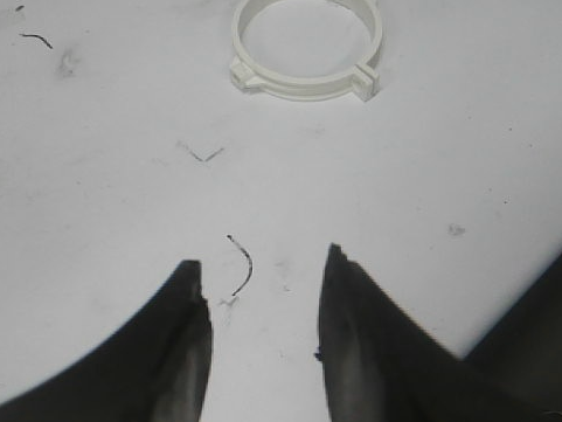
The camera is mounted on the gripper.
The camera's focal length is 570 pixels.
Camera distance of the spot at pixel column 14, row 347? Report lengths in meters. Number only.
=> 0.348
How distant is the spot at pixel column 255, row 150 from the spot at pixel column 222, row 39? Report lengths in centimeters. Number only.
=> 11.5
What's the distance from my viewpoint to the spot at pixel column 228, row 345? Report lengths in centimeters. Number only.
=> 34.8
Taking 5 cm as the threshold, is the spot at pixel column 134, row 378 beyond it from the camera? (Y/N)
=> Y.
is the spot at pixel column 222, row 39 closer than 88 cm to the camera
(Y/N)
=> Y.
